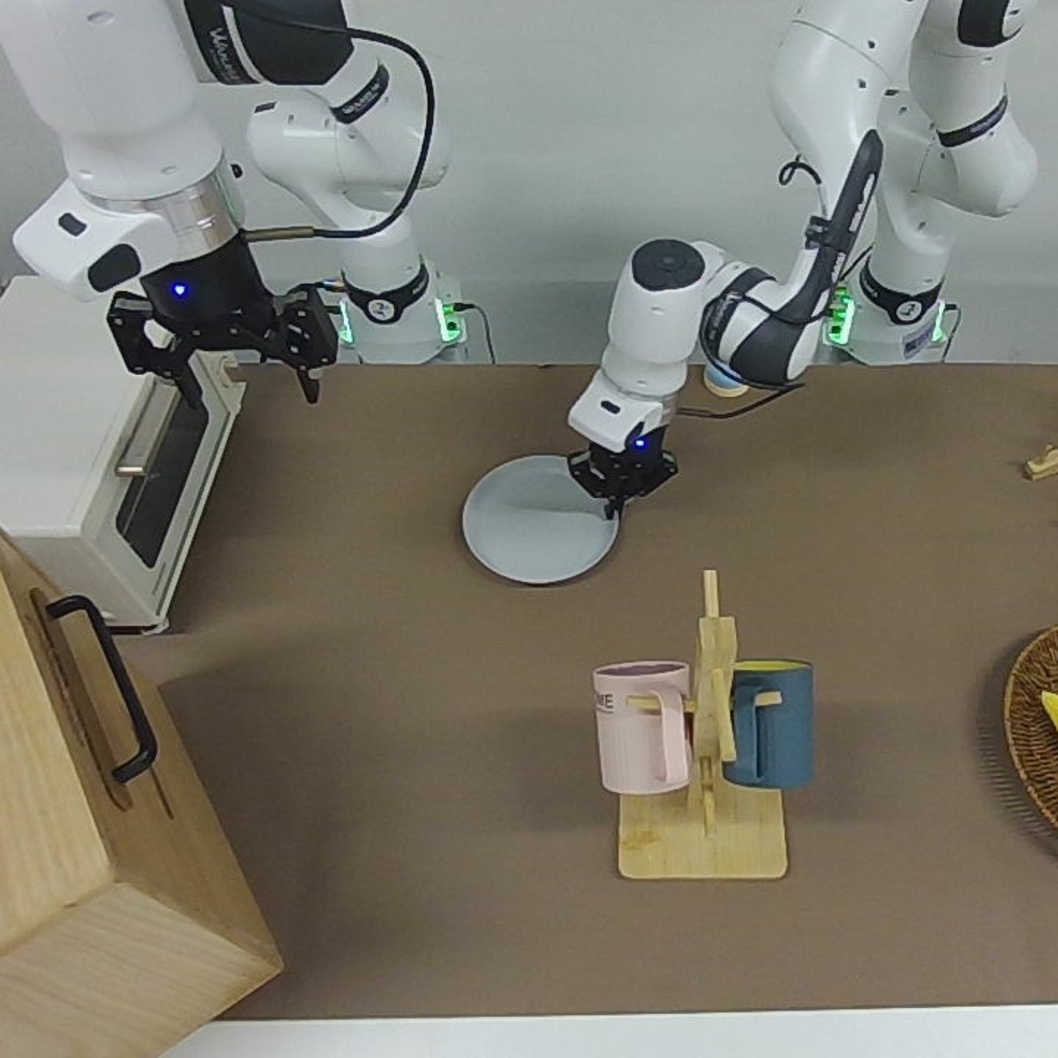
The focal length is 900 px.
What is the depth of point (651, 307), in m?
0.83
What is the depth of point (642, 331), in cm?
84.5
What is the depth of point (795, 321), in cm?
86.7
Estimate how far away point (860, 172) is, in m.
0.83
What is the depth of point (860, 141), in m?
0.83
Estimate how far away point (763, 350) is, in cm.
87.2
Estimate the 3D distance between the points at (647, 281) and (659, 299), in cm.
1.9
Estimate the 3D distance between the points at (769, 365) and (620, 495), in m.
0.27
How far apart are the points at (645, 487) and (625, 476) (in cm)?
3.3
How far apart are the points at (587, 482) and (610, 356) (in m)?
0.18
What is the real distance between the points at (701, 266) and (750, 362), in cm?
10.7
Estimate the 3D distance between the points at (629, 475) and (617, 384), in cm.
15.0
